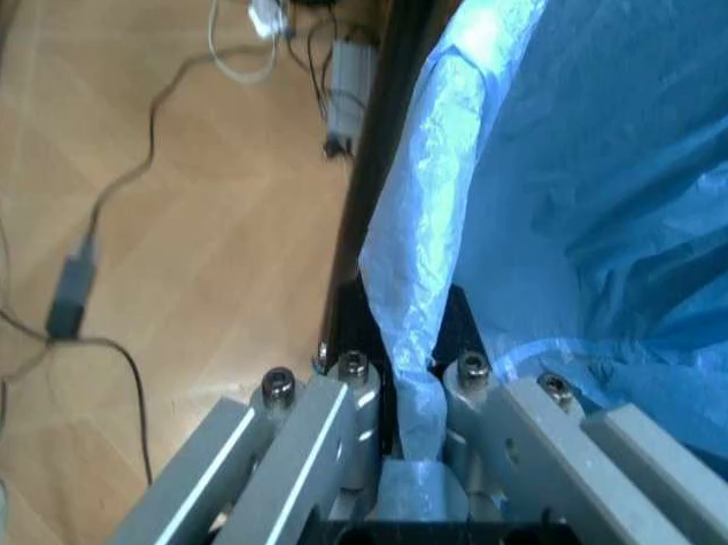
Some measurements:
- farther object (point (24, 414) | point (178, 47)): point (178, 47)
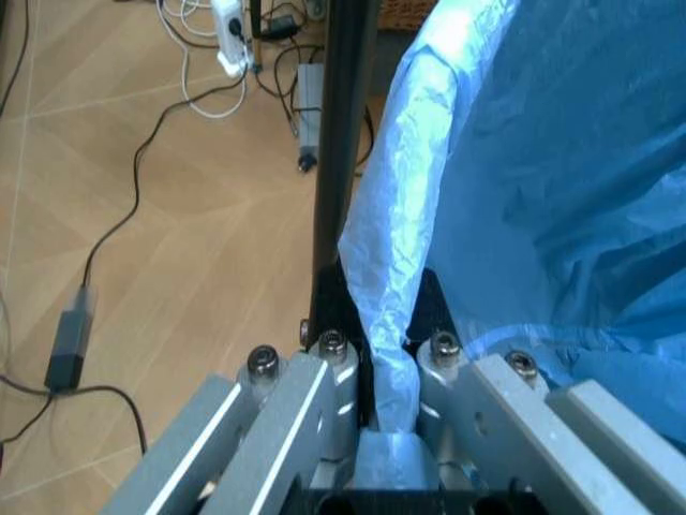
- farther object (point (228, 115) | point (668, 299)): point (228, 115)
